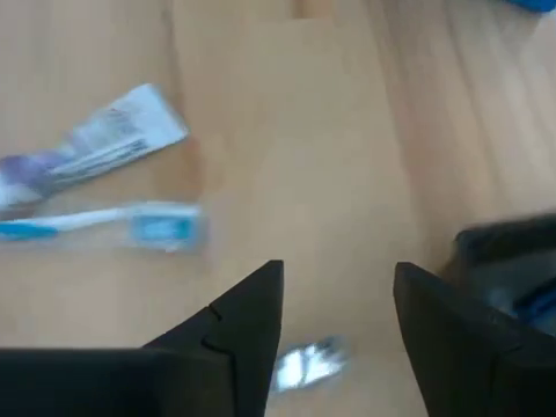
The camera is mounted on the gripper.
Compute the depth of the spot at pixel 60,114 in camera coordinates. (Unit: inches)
8.1
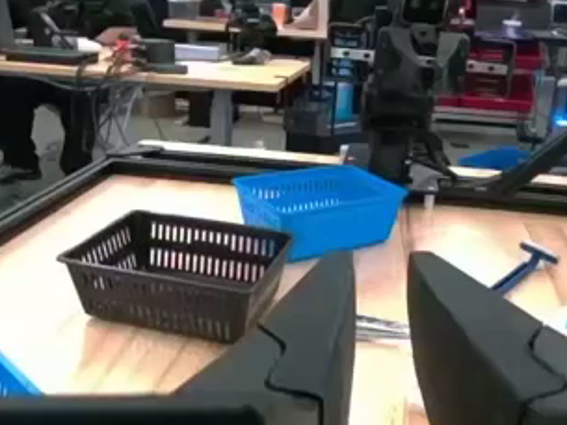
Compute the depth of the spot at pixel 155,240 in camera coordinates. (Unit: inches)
21.3
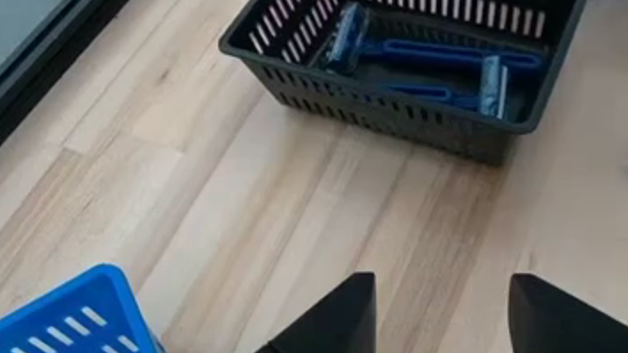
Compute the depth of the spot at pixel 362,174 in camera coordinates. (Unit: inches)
11.4
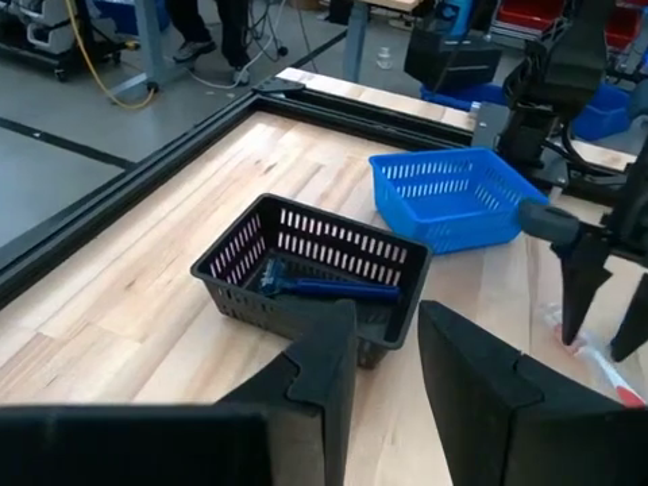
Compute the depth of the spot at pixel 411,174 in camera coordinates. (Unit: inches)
18.6
